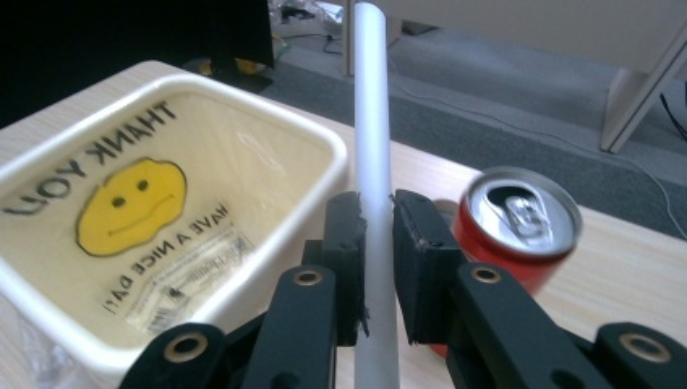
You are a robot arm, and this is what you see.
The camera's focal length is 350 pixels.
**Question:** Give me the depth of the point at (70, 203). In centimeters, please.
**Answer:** 21.9 centimeters

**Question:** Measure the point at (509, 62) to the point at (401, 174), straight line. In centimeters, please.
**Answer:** 183.4 centimeters

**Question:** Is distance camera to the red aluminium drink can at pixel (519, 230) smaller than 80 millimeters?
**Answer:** no

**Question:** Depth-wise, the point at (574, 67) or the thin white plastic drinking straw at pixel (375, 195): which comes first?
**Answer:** the thin white plastic drinking straw at pixel (375, 195)

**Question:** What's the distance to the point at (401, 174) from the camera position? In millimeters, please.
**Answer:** 398 millimeters

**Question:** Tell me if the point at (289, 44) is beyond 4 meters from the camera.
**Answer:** no

